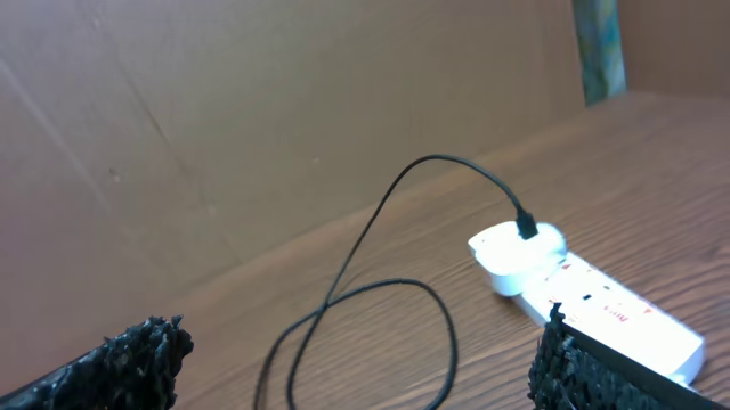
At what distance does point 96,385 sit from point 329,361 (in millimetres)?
318

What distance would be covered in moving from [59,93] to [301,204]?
1.251 feet

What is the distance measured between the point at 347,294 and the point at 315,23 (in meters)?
0.39

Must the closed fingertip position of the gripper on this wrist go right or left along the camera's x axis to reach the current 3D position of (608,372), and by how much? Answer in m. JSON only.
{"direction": "right", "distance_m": 0.047}

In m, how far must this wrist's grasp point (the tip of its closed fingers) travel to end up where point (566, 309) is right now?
0.24

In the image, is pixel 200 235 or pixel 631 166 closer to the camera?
pixel 631 166

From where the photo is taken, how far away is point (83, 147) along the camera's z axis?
0.55 m

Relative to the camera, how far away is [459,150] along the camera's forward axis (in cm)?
63.9

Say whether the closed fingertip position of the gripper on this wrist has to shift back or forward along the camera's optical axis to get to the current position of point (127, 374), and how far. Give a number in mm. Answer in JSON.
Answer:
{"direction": "back", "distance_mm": 21}

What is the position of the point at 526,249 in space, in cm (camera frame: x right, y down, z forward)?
(13.4, 3.8, 30.0)

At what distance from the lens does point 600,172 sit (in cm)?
45.5

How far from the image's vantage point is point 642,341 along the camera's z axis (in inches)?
9.11

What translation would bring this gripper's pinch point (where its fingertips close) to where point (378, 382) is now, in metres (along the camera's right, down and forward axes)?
(0.014, 0.118, 0.221)

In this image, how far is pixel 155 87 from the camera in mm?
540

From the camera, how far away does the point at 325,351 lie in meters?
0.37

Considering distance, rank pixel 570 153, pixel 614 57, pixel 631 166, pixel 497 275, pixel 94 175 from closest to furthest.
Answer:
1. pixel 497 275
2. pixel 631 166
3. pixel 570 153
4. pixel 94 175
5. pixel 614 57

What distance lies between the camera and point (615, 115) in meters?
0.57

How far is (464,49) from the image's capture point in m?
0.58

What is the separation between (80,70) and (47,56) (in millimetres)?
41

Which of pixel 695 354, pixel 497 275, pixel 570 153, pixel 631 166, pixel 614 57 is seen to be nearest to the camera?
pixel 695 354

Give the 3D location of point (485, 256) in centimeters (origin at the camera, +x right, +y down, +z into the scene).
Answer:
(10.6, 4.6, 31.9)

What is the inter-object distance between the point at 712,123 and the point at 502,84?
0.894 feet

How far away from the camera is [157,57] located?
527mm

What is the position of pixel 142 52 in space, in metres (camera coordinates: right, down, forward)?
(-0.313, -0.215, 0.523)

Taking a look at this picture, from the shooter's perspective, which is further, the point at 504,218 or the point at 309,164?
the point at 309,164

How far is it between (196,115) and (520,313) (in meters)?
0.51
